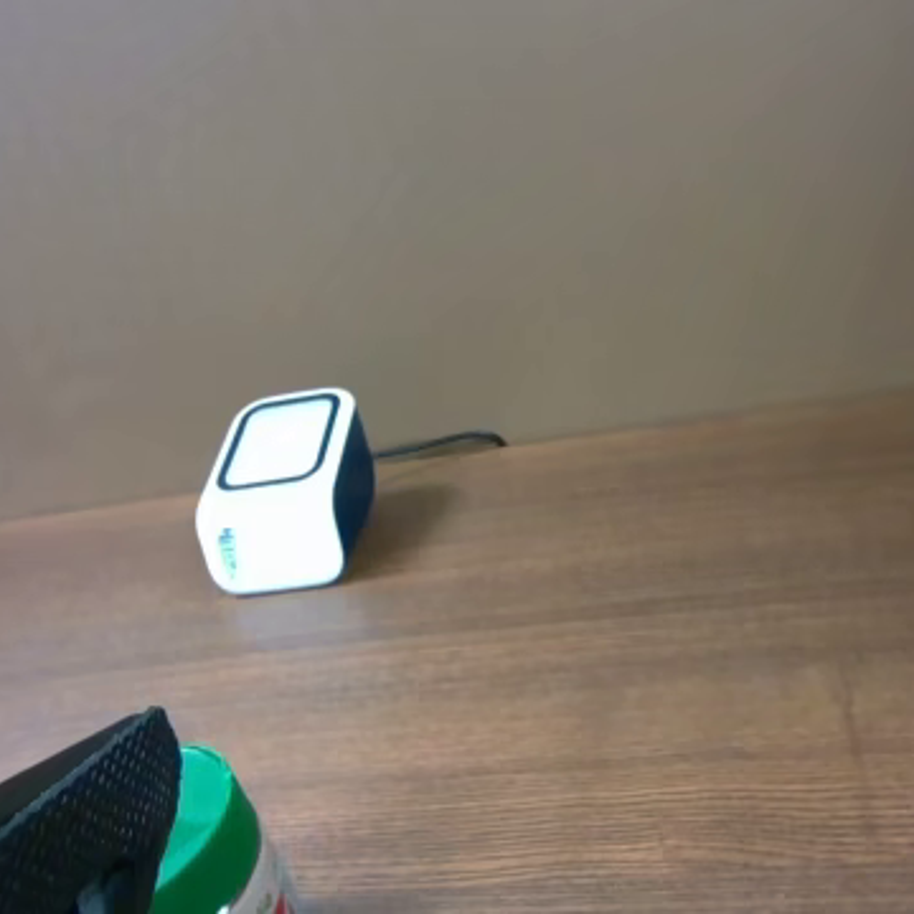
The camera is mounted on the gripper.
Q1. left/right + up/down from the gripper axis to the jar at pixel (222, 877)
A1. 9.8cm left; 13.0cm down

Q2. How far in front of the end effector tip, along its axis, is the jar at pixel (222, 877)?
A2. Approximately 8.5cm

